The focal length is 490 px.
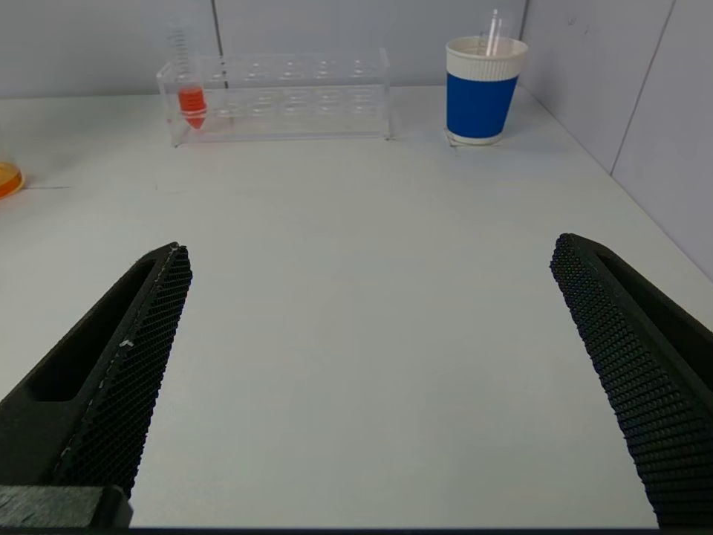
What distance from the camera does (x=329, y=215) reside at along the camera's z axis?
1.317 feet

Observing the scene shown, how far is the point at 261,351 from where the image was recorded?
28.4 cm

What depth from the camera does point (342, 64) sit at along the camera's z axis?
65.5 cm

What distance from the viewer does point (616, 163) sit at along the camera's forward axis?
17.52 inches

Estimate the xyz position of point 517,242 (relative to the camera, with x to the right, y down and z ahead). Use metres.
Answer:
(0.121, -0.019, 0.373)

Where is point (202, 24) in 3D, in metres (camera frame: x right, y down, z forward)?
(-0.199, -0.313, 0.617)

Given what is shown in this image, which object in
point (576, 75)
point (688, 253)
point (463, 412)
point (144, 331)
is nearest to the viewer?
point (144, 331)

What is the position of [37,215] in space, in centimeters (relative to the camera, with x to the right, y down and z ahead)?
(-27.7, -4.5, 40.5)

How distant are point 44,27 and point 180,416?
2.018 ft

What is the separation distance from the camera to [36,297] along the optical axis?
320mm

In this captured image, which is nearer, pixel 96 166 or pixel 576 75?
pixel 96 166

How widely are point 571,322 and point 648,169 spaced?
181mm

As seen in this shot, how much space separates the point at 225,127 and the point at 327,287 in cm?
28.6

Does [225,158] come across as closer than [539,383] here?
No

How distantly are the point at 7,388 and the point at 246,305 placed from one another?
5.60 inches

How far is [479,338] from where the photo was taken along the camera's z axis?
293 millimetres

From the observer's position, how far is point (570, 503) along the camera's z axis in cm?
21.4

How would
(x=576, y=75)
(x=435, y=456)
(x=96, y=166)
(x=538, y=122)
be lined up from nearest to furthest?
(x=435, y=456)
(x=96, y=166)
(x=576, y=75)
(x=538, y=122)

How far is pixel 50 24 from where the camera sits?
0.605 m

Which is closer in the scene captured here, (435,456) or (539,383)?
(435,456)

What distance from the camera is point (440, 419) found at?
248mm

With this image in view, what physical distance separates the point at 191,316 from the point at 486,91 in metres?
0.345

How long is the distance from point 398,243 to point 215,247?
14.0cm
